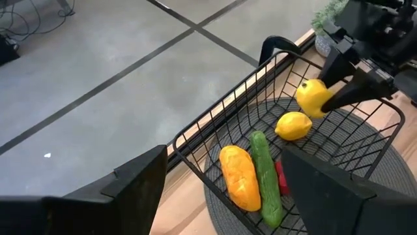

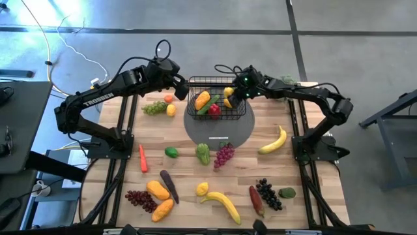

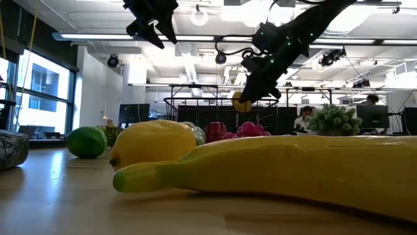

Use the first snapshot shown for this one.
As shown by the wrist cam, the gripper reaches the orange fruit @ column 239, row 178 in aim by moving down.
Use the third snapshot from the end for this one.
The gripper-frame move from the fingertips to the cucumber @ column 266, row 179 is 8.4 cm right, 15.7 cm down and 19.9 cm forward.
